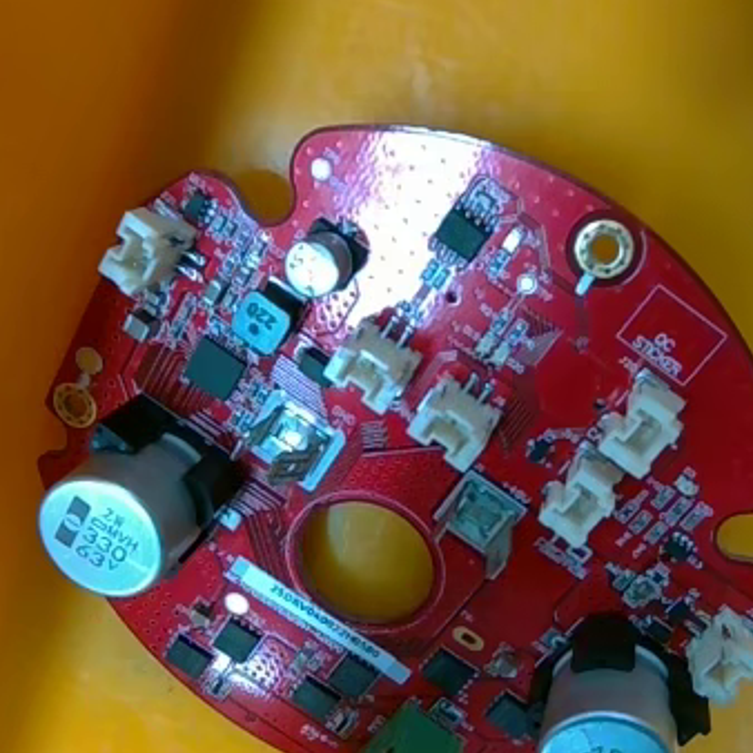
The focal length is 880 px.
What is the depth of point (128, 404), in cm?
10.7
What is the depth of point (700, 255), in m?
0.106
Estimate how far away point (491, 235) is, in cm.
9.3
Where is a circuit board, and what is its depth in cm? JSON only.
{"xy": [524, 310], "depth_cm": 9.6}
